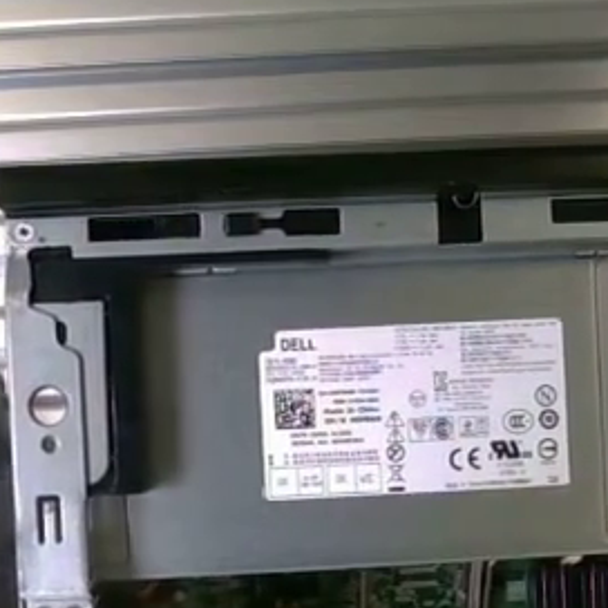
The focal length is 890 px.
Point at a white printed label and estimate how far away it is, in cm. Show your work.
Location: (390, 407)
Edge pixels: (263, 417), (564, 401)
Size in the image = sqrt((564 - 263)^2 + (417 - 401)^2) = 301 px
Real size ≈ 7.7 cm
Distance = focal length * real size / size in the image = 890 * 7.7 / 301 = 22.8 cm
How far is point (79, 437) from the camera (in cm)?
20.7
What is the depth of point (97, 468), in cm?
20.8
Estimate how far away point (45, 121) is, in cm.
37.4
